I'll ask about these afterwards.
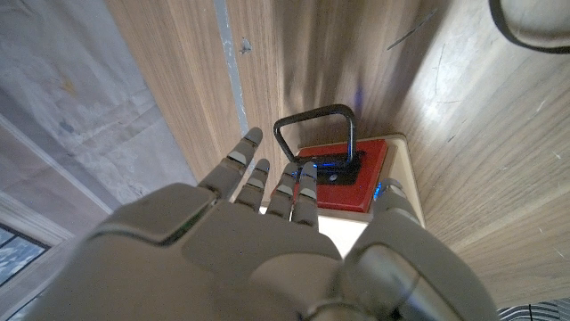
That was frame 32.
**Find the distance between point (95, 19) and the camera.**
In camera coordinates, point (95, 19) has a depth of 33.0 cm.

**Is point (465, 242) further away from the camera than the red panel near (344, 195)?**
yes

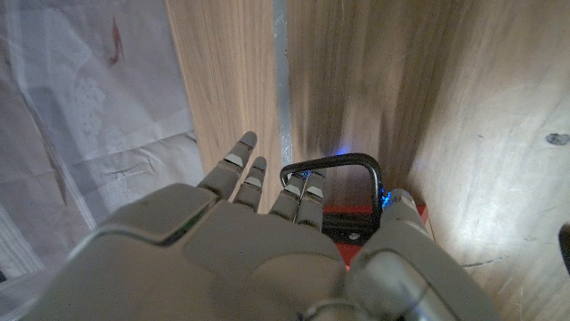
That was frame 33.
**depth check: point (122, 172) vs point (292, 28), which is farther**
Of the two, point (122, 172) and point (292, 28), the farther is point (122, 172).

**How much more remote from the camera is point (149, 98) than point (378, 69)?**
The front-to-back separation from point (378, 69) back to point (149, 98) is 19.1 cm.

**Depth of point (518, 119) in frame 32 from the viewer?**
The depth of point (518, 119) in frame 32 is 15.5 cm.

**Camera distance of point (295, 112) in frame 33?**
Measured from the camera, point (295, 112) in frame 33 is 22.5 cm away.

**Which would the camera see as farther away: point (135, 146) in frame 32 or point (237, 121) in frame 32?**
Out of point (135, 146) in frame 32 and point (237, 121) in frame 32, the one further from the camera is point (135, 146) in frame 32.

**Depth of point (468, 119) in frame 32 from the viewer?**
Point (468, 119) in frame 32 sits 17.2 cm from the camera.

